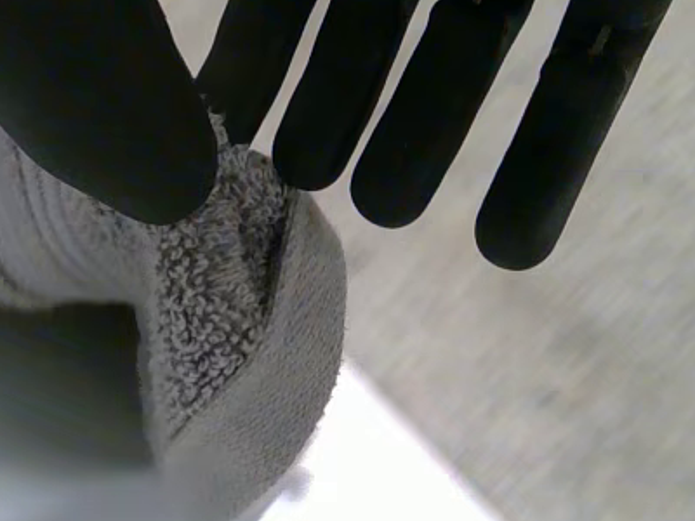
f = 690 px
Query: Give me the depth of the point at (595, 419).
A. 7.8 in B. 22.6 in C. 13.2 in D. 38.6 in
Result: B
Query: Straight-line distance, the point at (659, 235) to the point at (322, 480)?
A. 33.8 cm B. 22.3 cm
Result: A
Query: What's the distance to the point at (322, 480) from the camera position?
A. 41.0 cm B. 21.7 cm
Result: A
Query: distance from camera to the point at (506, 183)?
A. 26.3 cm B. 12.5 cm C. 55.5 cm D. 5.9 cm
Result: B
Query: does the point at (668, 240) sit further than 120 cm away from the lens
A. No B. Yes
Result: A
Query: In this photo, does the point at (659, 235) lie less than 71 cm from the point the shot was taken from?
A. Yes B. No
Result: A
